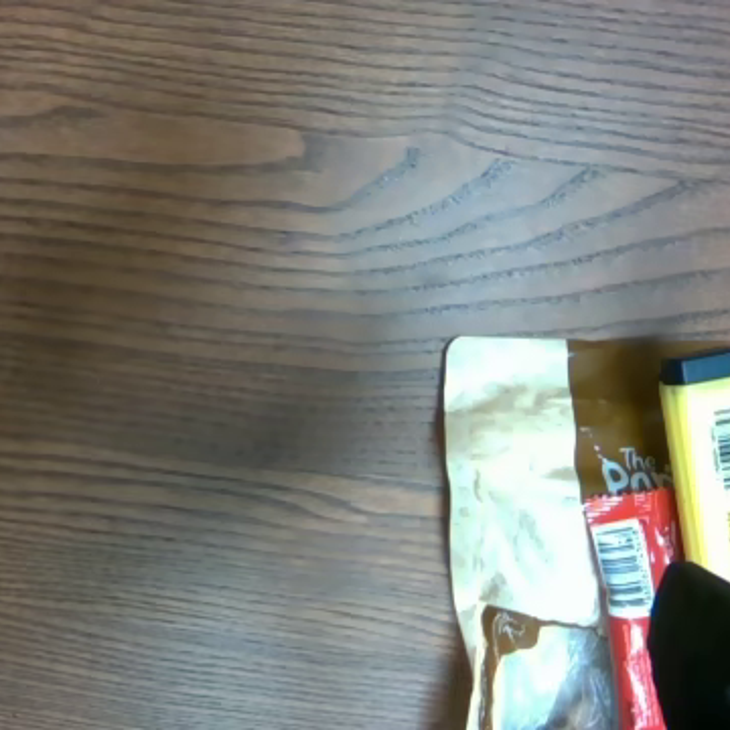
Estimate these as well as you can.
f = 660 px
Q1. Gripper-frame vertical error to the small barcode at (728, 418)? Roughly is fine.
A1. In the tool frame, the vertical correction needed to align with the small barcode at (728, 418) is 3 cm down.

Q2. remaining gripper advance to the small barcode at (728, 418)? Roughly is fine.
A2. Projected onto the approach axis, the distance from the fingertips to the small barcode at (728, 418) comes to 10 cm.

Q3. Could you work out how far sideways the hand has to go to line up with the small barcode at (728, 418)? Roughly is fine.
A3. Taken left-right from the claw, the small barcode at (728, 418) is located 14 cm right.

